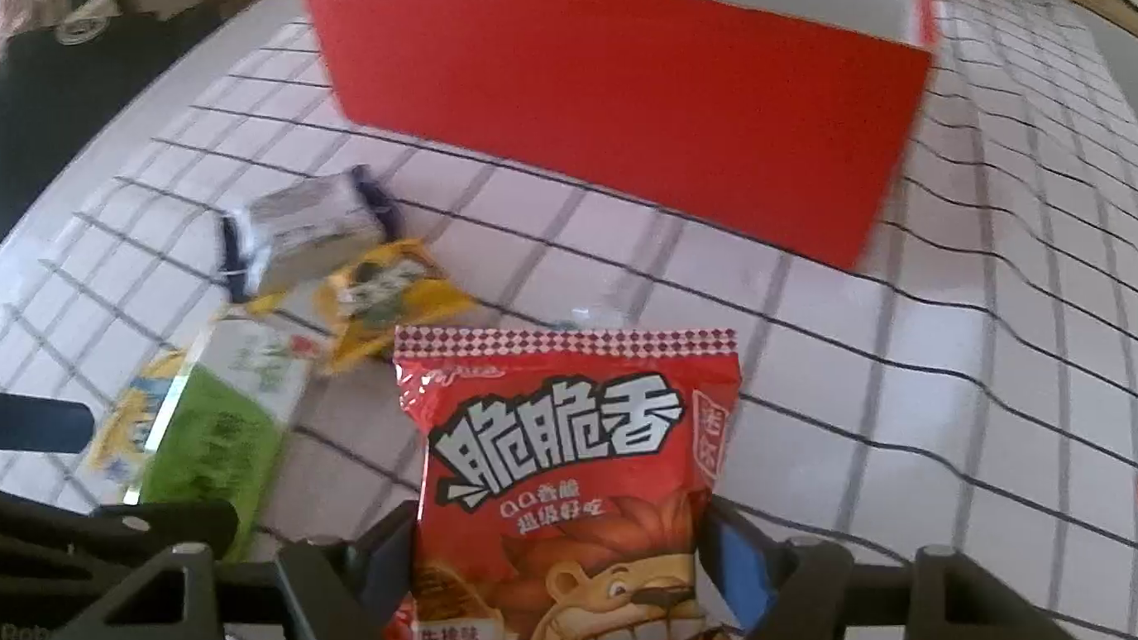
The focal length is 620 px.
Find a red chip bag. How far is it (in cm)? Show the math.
Location: (568, 509)
Opposite edges: (419, 505), (705, 507)
Size in the image = sqrt((705 - 419)^2 + (507 - 505)^2) = 286 px
Real size ≈ 6.1 cm
Depth = focal length * real size / size in the image = 620 * 6.1 / 286 = 13.2 cm
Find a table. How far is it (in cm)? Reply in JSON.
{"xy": [953, 385], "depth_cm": 20.2}
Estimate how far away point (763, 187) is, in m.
0.218
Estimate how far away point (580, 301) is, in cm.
23.1
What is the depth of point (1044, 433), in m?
0.188
